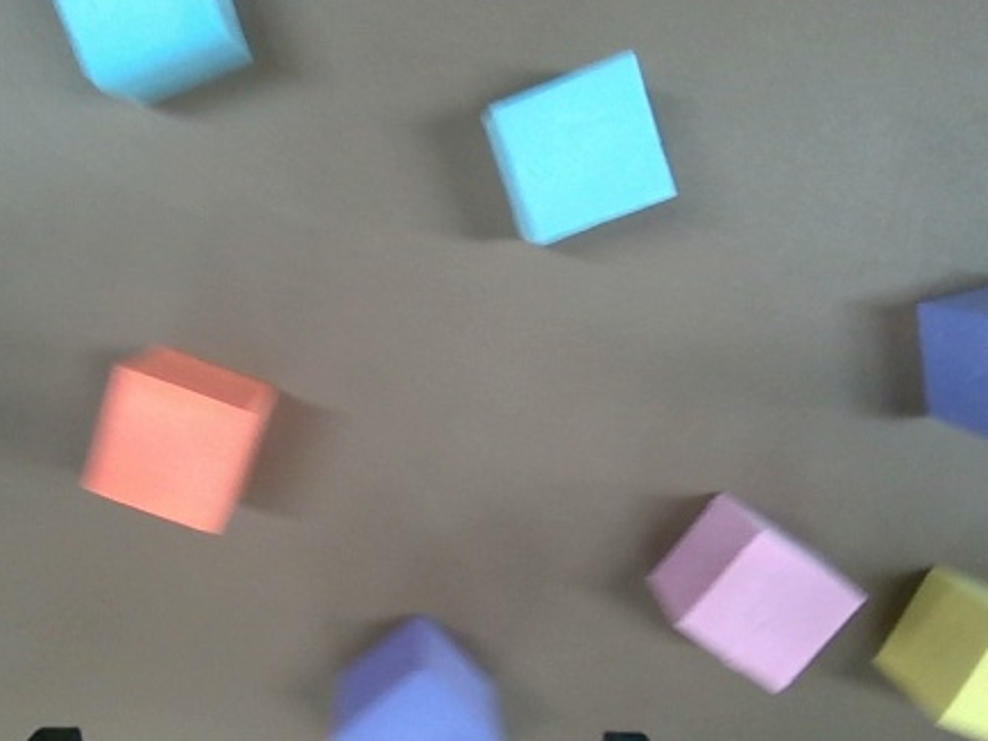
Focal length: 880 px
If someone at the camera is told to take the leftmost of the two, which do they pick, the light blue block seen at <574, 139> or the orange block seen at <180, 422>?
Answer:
the orange block
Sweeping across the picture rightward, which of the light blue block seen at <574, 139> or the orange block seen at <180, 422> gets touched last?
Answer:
the light blue block
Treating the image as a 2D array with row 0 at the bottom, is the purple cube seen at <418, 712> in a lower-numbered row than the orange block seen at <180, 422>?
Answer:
yes
